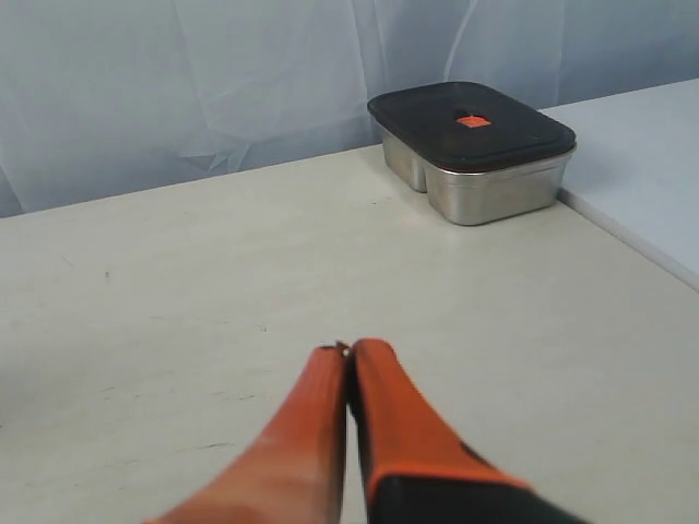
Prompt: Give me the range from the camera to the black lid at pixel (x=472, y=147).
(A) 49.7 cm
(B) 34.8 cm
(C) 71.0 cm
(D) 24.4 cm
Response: A

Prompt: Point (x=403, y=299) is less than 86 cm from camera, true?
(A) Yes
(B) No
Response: A

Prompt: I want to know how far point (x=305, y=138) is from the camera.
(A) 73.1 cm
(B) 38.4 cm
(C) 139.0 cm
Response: A

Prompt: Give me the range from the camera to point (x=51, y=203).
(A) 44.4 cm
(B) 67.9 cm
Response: B

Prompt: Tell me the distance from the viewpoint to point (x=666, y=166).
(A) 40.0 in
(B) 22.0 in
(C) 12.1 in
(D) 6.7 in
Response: B

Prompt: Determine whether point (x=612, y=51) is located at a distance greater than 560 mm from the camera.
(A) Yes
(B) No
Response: A

